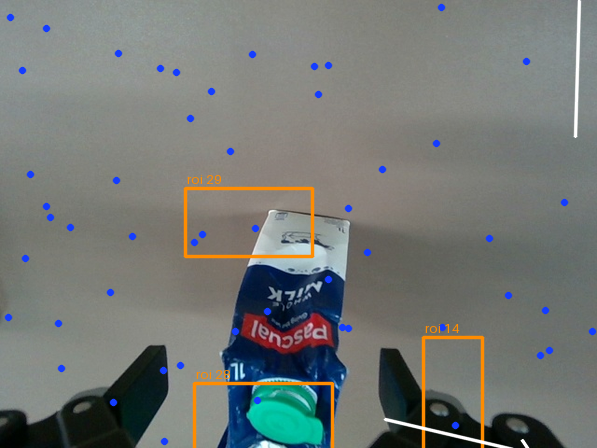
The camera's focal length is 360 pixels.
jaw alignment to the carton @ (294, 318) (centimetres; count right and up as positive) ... (0.8, 0.6)
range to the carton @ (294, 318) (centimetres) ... 19.3
